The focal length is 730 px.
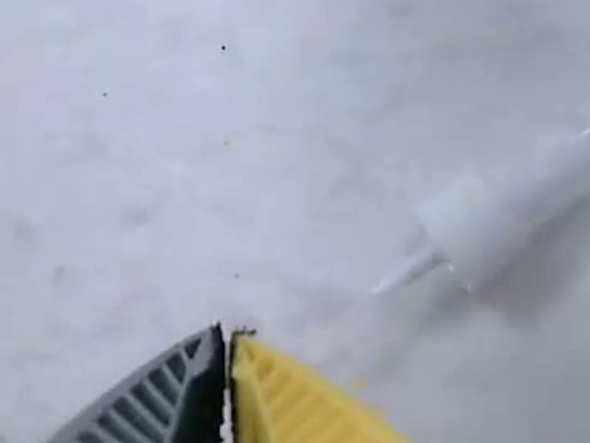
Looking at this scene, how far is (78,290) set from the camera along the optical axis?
215 millimetres

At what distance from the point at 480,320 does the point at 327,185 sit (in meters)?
0.052

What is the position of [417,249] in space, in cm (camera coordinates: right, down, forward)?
(3.0, 0.7, 18.0)

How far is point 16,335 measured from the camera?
22.1cm

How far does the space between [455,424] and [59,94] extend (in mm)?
152

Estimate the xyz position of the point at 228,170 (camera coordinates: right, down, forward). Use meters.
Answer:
(-0.018, -0.014, 0.202)

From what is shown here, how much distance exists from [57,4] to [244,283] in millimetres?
112

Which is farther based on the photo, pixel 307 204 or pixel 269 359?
pixel 307 204

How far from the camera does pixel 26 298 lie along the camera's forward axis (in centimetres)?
22.2

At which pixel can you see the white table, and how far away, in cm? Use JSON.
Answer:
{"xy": [83, 139], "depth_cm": 22.2}

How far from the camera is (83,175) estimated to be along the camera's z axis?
22.0 cm

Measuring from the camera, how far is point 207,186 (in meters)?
0.204

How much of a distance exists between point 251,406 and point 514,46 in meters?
0.111

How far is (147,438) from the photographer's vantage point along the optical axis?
10.2cm

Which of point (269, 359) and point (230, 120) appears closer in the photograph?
point (269, 359)

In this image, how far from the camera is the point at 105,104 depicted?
0.722 ft

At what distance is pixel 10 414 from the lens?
0.218 m
